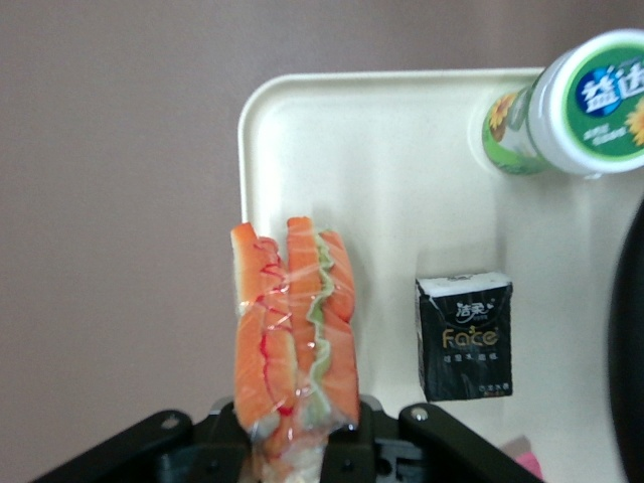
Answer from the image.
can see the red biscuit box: Nope
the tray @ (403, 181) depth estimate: 240 millimeters
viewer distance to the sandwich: 130 millimeters
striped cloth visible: Nope
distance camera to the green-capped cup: 152 millimeters
